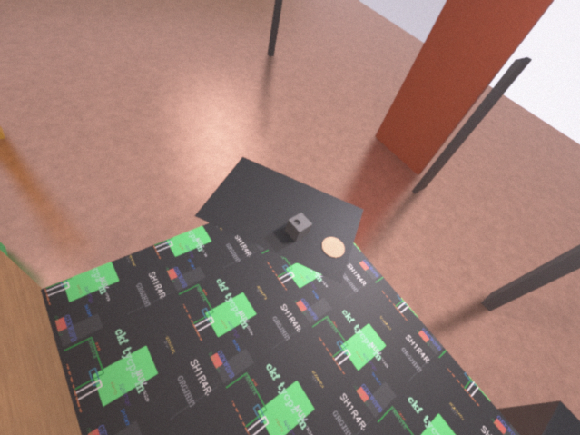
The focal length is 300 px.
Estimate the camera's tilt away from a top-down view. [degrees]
39 deg.

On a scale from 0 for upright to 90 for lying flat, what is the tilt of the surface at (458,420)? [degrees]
90 deg.

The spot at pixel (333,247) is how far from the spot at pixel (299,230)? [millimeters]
162 millimeters.

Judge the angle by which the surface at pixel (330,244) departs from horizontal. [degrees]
0 deg.

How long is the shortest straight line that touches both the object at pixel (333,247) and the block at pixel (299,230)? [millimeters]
63 millimeters.

